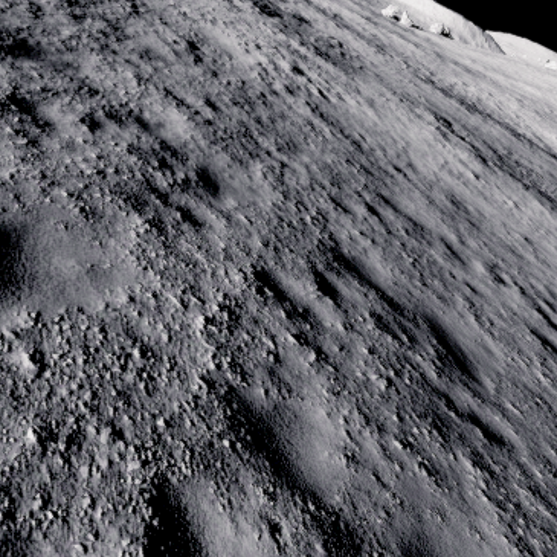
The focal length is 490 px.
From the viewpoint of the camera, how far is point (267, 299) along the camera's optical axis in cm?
551

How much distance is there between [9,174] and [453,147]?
19216 mm

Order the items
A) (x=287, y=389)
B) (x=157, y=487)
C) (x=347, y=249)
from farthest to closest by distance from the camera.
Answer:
(x=347, y=249)
(x=287, y=389)
(x=157, y=487)

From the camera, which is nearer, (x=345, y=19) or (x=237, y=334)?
(x=237, y=334)

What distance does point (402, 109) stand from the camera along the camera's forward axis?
2216 centimetres

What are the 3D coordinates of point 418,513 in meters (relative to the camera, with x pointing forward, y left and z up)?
(4.24, -1.05, -1.81)

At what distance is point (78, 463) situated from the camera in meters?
2.90

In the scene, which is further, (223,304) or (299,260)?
(299,260)

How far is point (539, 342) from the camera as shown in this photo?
9.12 meters

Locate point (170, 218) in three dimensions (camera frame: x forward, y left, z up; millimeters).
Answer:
(5761, 1333, 737)

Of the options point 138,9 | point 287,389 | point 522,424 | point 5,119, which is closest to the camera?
point 287,389

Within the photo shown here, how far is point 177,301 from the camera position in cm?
461

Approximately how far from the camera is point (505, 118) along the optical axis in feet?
138

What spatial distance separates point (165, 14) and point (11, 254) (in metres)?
14.1

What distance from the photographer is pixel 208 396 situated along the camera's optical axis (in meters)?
3.91

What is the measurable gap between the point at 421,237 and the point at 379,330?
4582 mm

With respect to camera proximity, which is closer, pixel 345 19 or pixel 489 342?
pixel 489 342

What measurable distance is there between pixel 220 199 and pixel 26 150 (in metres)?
2.75

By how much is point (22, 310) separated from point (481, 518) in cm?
416

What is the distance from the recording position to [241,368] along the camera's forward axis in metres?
4.39

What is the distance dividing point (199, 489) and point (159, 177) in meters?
4.40

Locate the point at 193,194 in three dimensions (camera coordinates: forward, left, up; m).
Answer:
(6.63, 1.21, 1.19)

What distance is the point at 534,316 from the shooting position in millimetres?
10060
